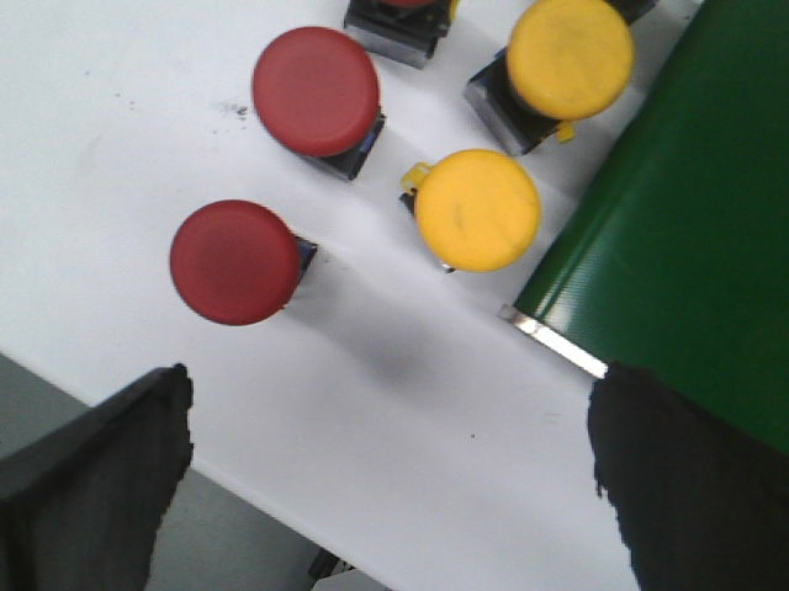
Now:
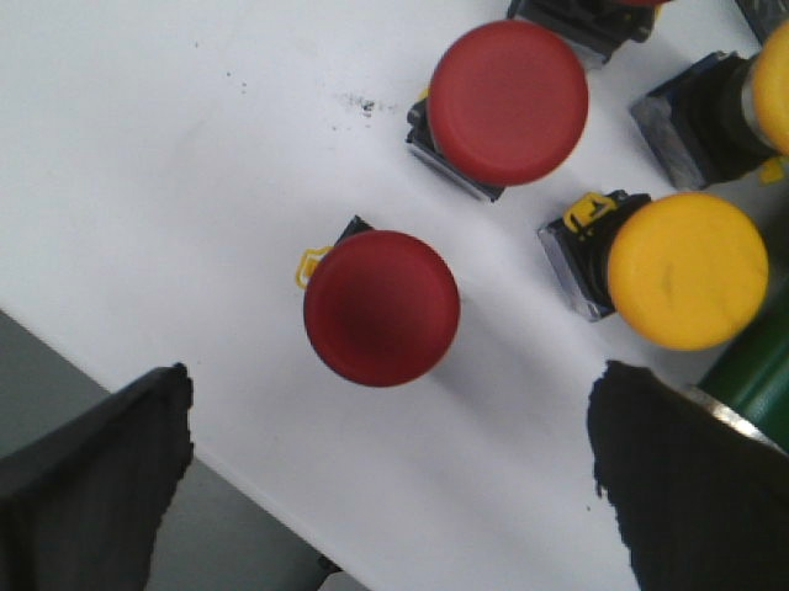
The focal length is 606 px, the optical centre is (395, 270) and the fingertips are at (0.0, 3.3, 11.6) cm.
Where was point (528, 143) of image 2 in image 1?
[333, 119]
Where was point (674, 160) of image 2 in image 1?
[501, 134]
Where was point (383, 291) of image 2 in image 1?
[230, 245]
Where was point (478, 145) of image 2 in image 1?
[294, 124]
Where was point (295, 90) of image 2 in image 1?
[177, 103]
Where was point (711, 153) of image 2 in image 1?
[516, 122]
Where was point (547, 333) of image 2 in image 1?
[419, 288]
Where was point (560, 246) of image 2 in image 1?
[408, 210]
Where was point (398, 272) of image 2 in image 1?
[241, 229]
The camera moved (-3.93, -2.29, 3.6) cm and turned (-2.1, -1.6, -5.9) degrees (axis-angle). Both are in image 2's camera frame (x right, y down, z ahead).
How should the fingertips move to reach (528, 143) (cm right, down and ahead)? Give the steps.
Same point in image 1: (333, 119)
Lens distortion: small
With the camera's turn undone = (333, 119) rotated by (2.1, 1.6, 5.9) degrees = (367, 91)
Shift in x = 367 - 528 = -161 px
Pixels from centre = 367 - 395 = -28 px
Depth = (focal length × move right - pixels from centre × move ahead) / shift = (606 × (-3.93) - (-28) × 3.6) / (-161) = (-2381.58 - (-100.8)) / (-161) = -2280.78 / (-161) = 14.2 cm
Right of the camera = (x - centre x) × depth / focal length = (528 - 395) × 14.2 / 606 = 3.1 cm
Down from the camera = (y - centre y) × depth / focal length = (143 - 270) × 14.2 / 606 = -3.0 cm
From the fingertips = (right, down, depth) - fingertips = (3.1, -3.0, 14.2) - (0.0, 3.3, 11.6) = (3.1, -6.3, 2.6) cm
Between the fingers? no
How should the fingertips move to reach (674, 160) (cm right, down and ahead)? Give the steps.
Same point in image 1: (501, 134)
Lens distortion: small
With the camera's turn undone = (501, 134) rotated by (2.1, 1.6, 5.9) degrees = (534, 122)
Shift in x = 534 - 674 = -140 px
Pixels from centre = 534 - 395 = 139 px
Depth = (focal length × move right - pixels from centre × move ahead) / shift = (606 × (-3.93) - 139 × 3.6) / (-140) = (-2381.58 - 500.4) / (-140) = -2881.98 / (-140) = 20.6 cm
Right of the camera = (x - centre x) × depth / focal length = (674 - 395) × 20.6 / 606 = 9.5 cm
Down from the camera = (y - centre y) × depth / focal length = (160 - 270) × 20.6 / 606 = -3.7 cm
From the fingertips = (right, down, depth) - fingertips = (9.5, -3.7, 20.6) - (0.0, 3.3, 11.6) = (9.5, -7.0, 9.0) cm
Between the fingers? no
